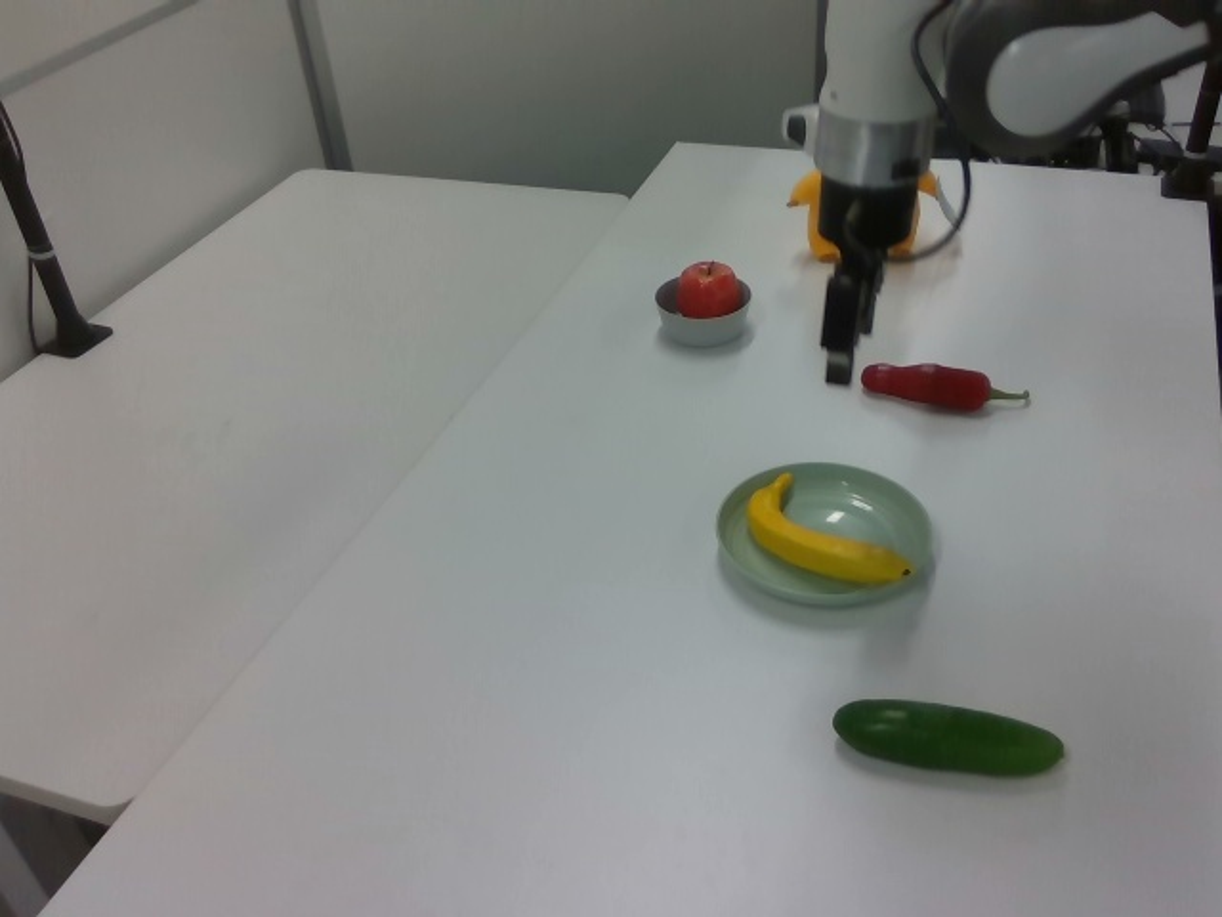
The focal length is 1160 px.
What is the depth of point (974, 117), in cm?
75.9
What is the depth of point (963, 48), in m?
0.75
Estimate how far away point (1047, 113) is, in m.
0.74
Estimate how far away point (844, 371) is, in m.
0.95
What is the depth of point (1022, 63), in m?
0.73
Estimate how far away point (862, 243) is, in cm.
90.6
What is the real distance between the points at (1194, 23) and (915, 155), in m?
0.20
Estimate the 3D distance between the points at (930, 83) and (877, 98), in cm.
4.3
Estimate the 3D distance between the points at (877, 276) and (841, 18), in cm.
20.6
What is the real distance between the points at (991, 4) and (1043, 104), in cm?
8.2
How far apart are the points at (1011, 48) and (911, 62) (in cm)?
10.2
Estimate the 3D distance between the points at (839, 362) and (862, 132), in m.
0.19
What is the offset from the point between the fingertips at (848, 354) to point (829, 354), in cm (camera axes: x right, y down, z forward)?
-2.6, 0.4, -5.0
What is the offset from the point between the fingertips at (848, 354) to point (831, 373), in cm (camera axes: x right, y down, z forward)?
-2.4, 2.0, -4.9
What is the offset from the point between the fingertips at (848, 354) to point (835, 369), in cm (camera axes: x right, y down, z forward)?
-2.2, 1.7, -5.2
